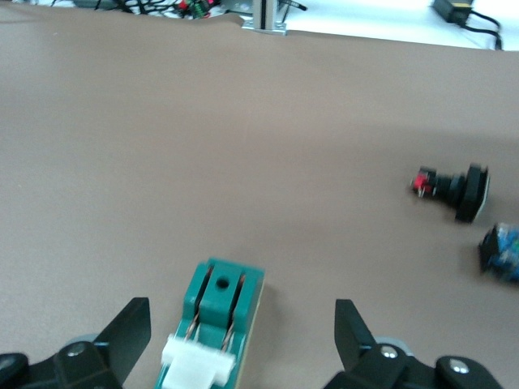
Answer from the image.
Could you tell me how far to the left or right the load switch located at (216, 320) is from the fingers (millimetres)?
I'd say 18 mm to the left.
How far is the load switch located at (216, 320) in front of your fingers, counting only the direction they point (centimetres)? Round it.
Close to 3 cm.
